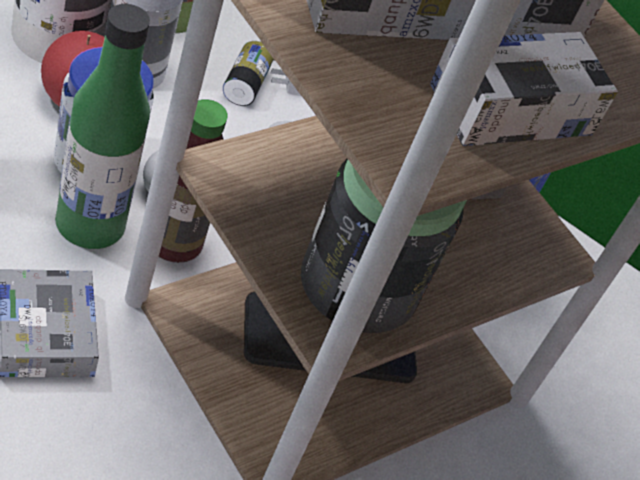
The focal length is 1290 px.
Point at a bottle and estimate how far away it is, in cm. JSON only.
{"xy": [106, 137], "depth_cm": 98.1}
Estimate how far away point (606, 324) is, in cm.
117.7
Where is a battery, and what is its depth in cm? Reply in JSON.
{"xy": [247, 74], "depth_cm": 121.7}
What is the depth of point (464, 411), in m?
1.065
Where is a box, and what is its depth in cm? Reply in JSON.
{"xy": [535, 90], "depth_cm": 74.6}
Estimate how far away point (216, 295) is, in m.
1.076
